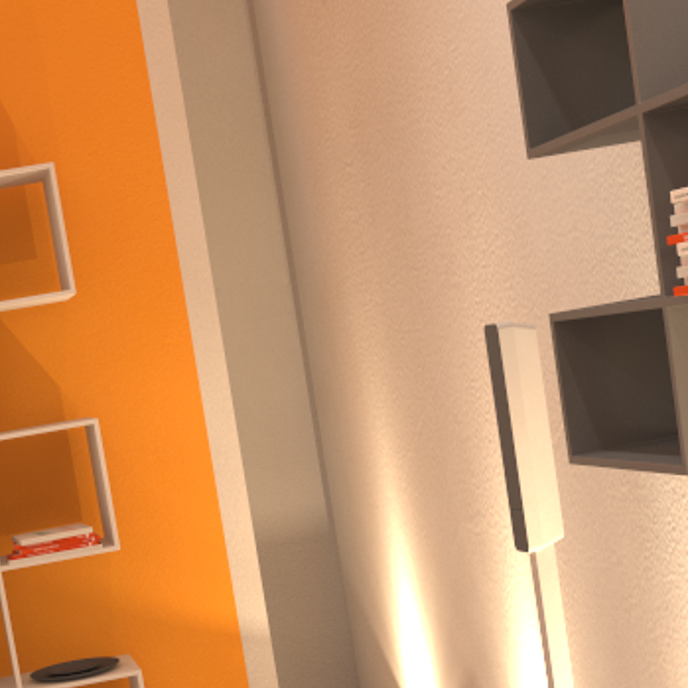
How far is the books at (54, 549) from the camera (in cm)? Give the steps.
Opposite edges: (9, 554), (100, 539)
Real span ≈ 29.2 cm
Span in the image = sqrt((100 - 9)^2 + (554 - 539)^2) = 92 px
Focal length ≈ 1750 px
Distance = focal length * real span / span in the image = 1750 * 29.2 / 92 = 555.4 cm
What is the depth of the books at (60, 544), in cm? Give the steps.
Opposite edges: (9, 553), (102, 537)
Real span ≈ 29.7 cm
Span in the image = sqrt((102 - 9)^2 + (553 - 537)^2) = 94 px
Distance = focal length * real span / span in the image = 1750 * 29.7 / 94 = 552.9 cm
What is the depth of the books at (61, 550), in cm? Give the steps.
Opposite edges: (9, 557), (102, 540)
Real span ≈ 30.0 cm
Span in the image = sqrt((102 - 9)^2 + (557 - 540)^2) = 95 px
Distance = focal length * real span / span in the image = 1750 * 30.0 / 95 = 552.6 cm
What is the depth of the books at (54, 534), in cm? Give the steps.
Opposite edges: (10, 537), (94, 533)
Real span ≈ 26.6 cm
Span in the image = sqrt((94 - 10)^2 + (537 - 533)^2) = 84 px
Distance = focal length * real span / span in the image = 1750 * 26.6 / 84 = 554.2 cm
